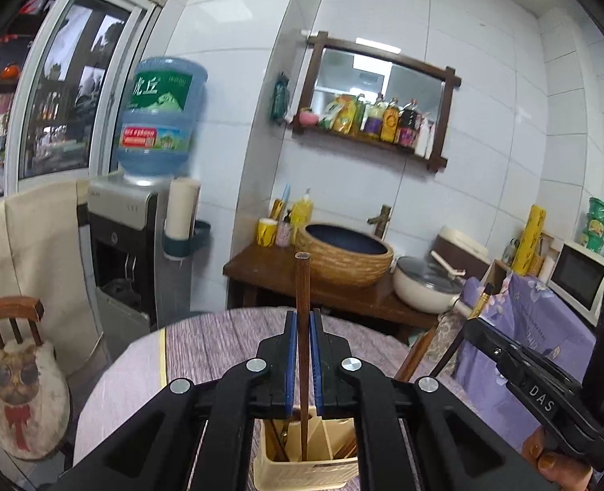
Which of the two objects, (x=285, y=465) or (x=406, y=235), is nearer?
(x=285, y=465)

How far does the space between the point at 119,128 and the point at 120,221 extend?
397mm

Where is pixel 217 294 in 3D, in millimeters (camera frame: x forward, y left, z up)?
(939, 341, -196)

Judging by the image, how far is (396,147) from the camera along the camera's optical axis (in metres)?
0.945

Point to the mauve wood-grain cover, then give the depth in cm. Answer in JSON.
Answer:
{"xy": [205, 345], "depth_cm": 45.0}

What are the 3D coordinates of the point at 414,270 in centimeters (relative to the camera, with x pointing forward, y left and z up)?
(80.9, -39.9, -8.7)

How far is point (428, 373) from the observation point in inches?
19.40

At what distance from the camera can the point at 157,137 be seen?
1.884 feet

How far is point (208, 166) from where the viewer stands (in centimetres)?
79.1

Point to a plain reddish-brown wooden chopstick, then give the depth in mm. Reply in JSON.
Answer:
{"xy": [302, 289], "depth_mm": 109}

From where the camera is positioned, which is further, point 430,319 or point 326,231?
point 326,231

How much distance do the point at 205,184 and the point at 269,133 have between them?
1.068 feet

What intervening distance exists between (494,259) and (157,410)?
1.520 meters

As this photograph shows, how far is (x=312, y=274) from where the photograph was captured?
2.810ft

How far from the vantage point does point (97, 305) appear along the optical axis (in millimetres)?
711

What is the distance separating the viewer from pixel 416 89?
0.922 meters

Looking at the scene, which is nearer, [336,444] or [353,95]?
[336,444]

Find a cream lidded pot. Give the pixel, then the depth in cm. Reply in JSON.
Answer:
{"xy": [427, 281], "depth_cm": 74.5}

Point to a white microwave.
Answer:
(580, 273)

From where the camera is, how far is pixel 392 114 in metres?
0.918

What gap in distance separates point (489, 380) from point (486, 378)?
0.026 meters

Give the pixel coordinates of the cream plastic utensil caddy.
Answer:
(302, 475)

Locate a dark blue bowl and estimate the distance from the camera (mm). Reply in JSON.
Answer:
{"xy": [346, 252], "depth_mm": 770}
